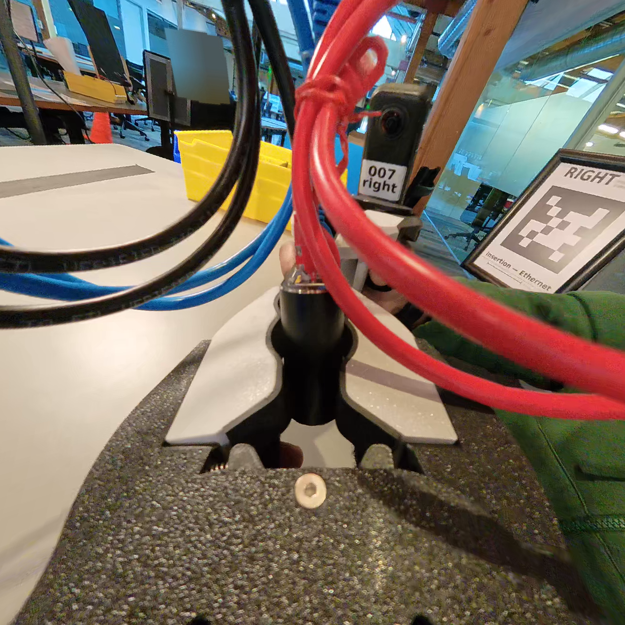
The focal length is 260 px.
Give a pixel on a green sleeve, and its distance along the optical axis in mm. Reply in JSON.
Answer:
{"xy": [575, 439], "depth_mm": 259}

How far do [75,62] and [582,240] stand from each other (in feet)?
9.653

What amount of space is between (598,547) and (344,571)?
0.296 m

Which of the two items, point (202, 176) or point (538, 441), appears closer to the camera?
point (538, 441)

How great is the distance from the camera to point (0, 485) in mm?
128

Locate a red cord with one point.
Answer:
(439, 297)

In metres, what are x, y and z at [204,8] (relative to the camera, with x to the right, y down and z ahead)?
(-1.909, -5.360, 4.625)

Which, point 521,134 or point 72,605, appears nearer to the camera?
point 72,605

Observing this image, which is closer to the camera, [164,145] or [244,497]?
[244,497]

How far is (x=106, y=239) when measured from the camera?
31.8cm

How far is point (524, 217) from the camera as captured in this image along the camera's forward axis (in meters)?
0.616

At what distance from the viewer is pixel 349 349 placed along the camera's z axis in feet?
0.323

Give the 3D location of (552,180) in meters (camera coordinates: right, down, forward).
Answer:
(0.535, -0.295, 0.584)

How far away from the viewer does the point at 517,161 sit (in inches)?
117.65

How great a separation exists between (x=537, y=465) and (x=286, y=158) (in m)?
0.666

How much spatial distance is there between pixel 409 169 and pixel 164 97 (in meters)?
2.072

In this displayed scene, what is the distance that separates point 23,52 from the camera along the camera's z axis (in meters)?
3.124

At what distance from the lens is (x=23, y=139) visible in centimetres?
276.7

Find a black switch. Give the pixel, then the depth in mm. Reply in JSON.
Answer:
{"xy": [311, 324], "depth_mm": 86}

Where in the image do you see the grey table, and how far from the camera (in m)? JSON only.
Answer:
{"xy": [84, 338], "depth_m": 0.204}

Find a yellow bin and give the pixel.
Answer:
[216,169]

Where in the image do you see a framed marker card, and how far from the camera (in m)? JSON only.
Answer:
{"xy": [554, 230], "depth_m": 0.558}

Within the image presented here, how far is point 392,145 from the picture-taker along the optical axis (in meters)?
0.215
